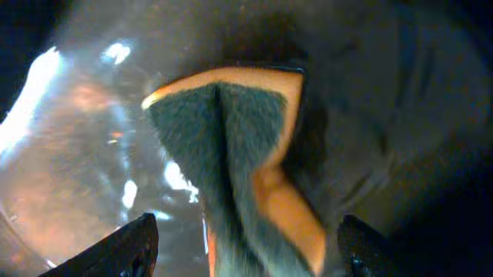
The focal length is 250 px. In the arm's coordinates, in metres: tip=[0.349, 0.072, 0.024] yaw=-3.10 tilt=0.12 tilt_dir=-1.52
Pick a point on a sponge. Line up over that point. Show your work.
Sponge: at (232, 155)
Spot straight below the gripper: (245, 227)
Gap right in the picture ≈ -0.005 m
Gap up in the picture ≈ 0.028 m
Picture right, in the arm's axes = (cos(yaw), sin(yaw)) = (cos(-3.10), sin(-3.10)) = (-0.999, -0.042)
Picture up, in the arm's axes = (-sin(yaw), cos(yaw)) = (0.042, -0.999)
Move = gap right · picture right + gap up · picture up = -0.005 · (-0.999, -0.042) + 0.028 · (0.042, -0.999) = (0.006, -0.028) m
Target = tip + move = (0.349, 0.072) + (0.006, -0.028) = (0.355, 0.044) m
Length of the move = √(0.006² + (-0.028)²) = 0.029 m
Lined up before the move (within 0.02 m)? 0.029 ≥ 0.02, so no
